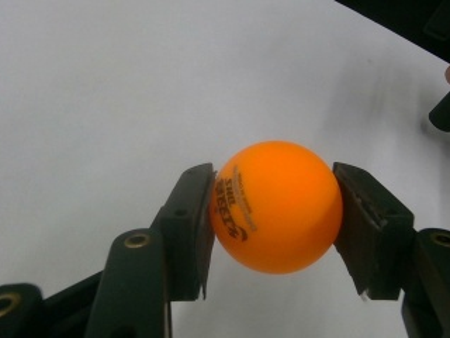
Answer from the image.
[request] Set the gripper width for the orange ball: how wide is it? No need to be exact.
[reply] The orange ball: about 3 cm.
